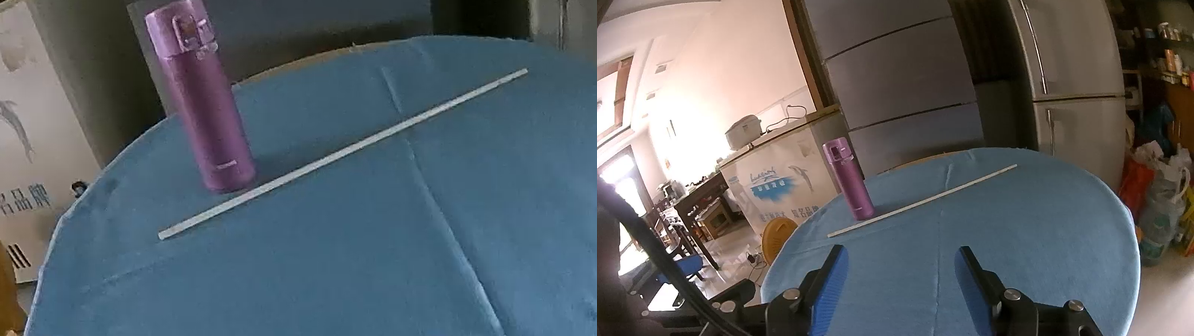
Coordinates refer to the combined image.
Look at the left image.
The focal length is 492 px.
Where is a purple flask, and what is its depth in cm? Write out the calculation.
Position in the image: (202, 101)
Endpoints: (175, 107), (231, 87)
Span in pixels = √((231 - 175)² + (107 - 87)²) = 59 px
True span ≈ 6.2 cm
Depth = focal length · true span / span in pixels = 492 · 6.2 / 59 = 51.7 cm
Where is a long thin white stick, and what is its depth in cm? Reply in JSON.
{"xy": [340, 154], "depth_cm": 55.6}
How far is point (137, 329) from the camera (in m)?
0.42
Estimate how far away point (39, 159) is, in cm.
113.3
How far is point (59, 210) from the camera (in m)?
1.23
